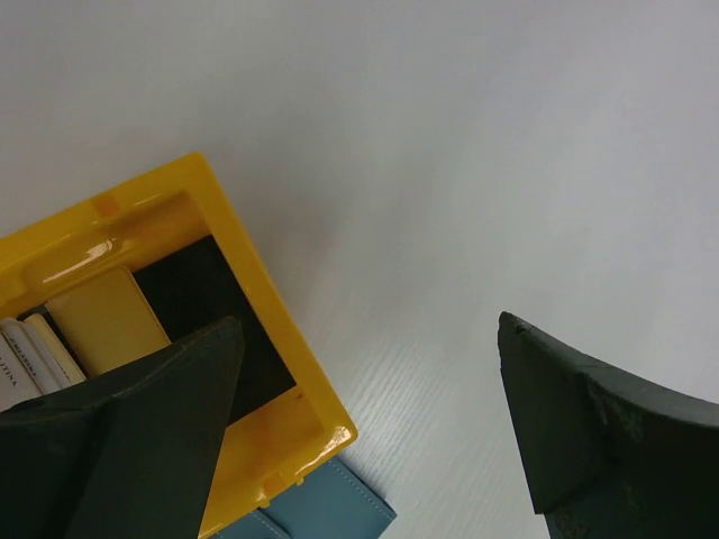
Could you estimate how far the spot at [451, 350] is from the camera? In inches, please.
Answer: 10.2 in
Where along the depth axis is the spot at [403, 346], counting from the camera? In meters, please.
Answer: 0.250 m
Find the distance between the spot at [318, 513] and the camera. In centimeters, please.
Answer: 22.2 cm
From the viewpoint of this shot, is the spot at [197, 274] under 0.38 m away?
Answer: yes
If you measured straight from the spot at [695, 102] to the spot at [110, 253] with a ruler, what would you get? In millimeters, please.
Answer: 381 mm
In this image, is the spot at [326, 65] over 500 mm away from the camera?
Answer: no
